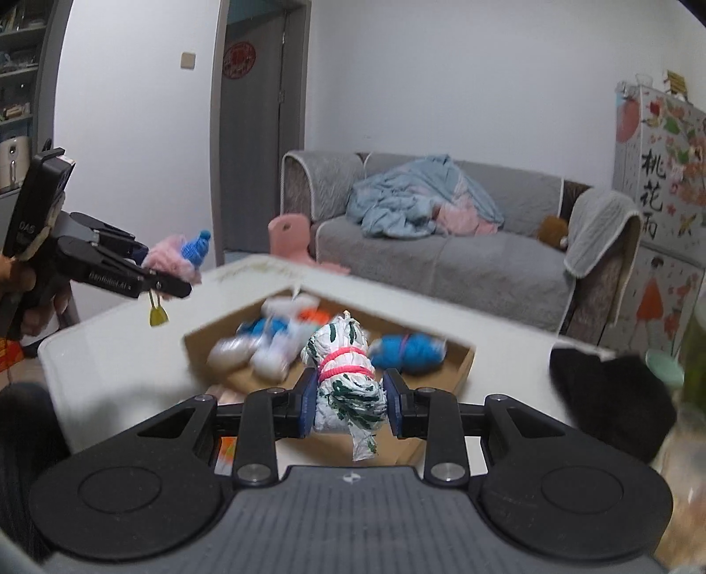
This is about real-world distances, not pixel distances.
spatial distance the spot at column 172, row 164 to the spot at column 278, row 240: 0.70 m.
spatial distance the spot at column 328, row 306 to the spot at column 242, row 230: 2.20 m.
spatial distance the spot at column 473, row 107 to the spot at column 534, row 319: 1.26 m.
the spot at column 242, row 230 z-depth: 2.49 m.
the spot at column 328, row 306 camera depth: 0.53 m.
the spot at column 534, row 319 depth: 1.14 m.
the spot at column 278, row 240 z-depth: 1.35 m.
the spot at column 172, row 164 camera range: 1.33 m.
